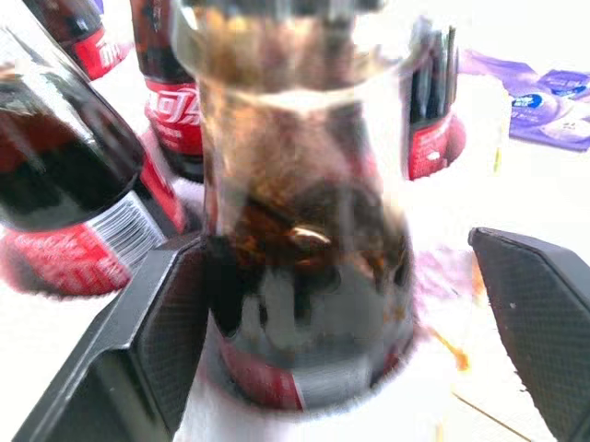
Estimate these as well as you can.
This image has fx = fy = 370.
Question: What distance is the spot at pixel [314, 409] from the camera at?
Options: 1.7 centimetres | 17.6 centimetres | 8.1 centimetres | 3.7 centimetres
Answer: 8.1 centimetres

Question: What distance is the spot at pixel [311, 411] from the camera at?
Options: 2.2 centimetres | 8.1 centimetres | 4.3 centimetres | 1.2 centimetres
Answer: 8.1 centimetres

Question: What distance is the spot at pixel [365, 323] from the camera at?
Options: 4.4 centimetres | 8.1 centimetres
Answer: 8.1 centimetres

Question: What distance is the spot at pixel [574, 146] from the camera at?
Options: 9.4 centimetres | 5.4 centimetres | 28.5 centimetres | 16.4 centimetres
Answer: 28.5 centimetres

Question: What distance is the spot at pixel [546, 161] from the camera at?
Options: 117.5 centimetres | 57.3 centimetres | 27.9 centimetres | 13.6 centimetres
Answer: 27.9 centimetres

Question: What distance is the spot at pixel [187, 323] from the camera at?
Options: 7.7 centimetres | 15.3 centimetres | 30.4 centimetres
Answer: 7.7 centimetres

